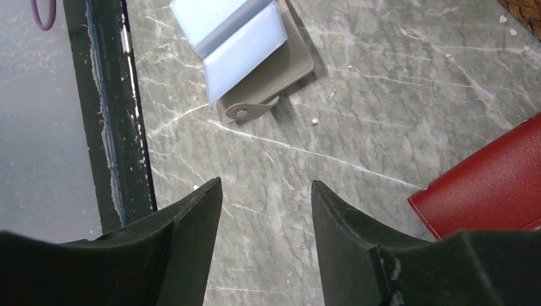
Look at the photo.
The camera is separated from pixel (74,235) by 450 mm.
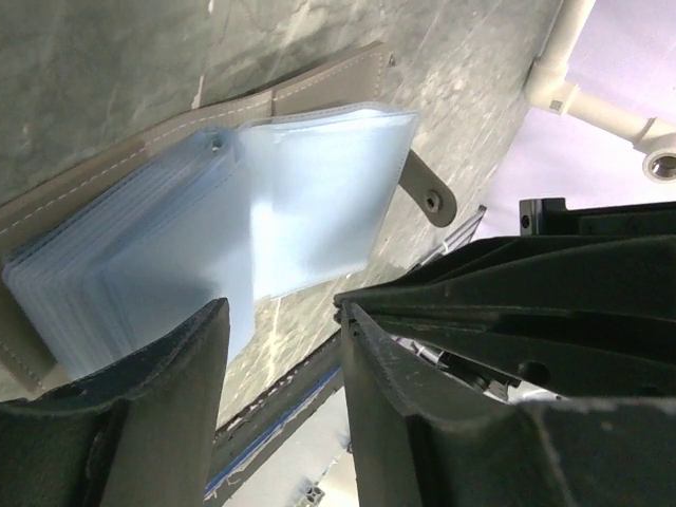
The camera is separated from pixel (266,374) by 300 mm.
